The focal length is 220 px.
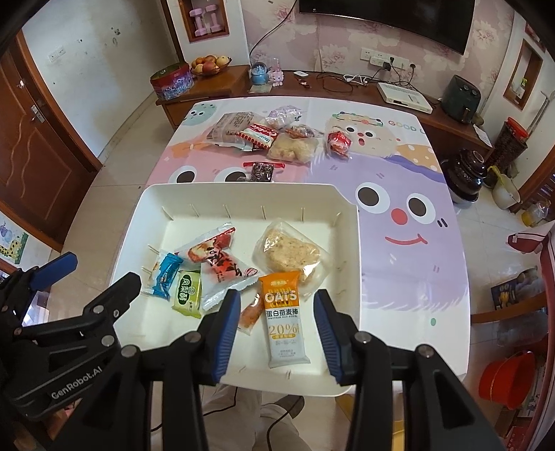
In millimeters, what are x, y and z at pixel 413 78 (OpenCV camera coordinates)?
(934, -1036, 1048)

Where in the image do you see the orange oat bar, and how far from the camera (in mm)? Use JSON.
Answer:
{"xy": [284, 314], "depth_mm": 251}

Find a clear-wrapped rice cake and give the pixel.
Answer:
[288,255]

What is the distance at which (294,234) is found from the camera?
305mm

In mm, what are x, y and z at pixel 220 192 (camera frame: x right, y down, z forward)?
(-82, -48, 306)

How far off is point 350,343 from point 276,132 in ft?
1.401

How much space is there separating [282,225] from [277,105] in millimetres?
379

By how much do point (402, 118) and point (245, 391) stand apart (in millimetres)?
910

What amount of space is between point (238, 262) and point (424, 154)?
46.4cm

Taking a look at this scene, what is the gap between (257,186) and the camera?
0.947 feet

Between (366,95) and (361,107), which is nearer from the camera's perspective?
(361,107)

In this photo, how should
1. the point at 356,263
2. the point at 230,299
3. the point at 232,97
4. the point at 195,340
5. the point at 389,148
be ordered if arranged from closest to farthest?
the point at 195,340, the point at 230,299, the point at 356,263, the point at 389,148, the point at 232,97

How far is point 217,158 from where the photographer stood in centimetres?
43.6

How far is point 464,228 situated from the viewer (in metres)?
1.008

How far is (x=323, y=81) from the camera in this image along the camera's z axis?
1149mm

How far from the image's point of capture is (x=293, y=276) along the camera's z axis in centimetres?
26.3

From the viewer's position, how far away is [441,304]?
0.855 ft

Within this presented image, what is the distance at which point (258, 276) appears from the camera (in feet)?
0.933
